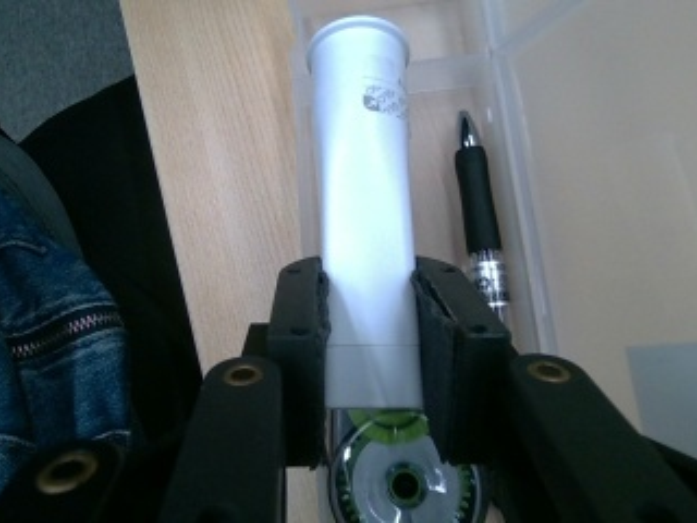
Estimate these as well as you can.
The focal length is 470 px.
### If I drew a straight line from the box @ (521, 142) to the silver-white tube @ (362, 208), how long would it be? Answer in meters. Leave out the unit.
0.109

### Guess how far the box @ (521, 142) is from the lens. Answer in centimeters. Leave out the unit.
18.2

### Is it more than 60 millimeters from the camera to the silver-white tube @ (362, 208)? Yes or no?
Yes.

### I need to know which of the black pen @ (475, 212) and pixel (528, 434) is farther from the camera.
black pen @ (475, 212)

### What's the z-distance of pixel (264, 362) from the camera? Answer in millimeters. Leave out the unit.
73

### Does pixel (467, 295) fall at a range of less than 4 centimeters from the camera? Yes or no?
No.

